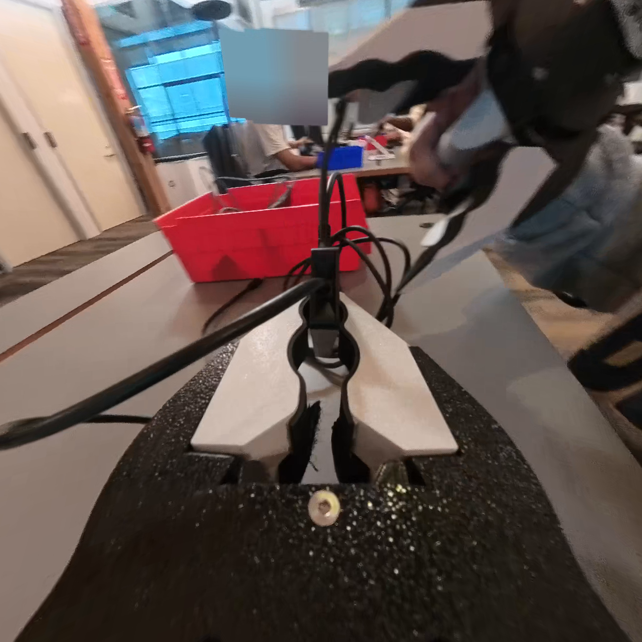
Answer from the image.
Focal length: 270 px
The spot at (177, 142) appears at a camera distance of 4.414 m.
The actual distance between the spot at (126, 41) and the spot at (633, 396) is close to 6.358 m.
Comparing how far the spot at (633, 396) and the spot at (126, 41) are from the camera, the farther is the spot at (126, 41).
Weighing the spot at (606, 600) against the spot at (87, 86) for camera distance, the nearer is the spot at (606, 600).
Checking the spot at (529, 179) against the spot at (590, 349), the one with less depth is the spot at (529, 179).
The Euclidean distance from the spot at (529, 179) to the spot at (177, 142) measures 5.697 m.
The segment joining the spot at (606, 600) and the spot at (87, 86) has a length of 5.825 m.
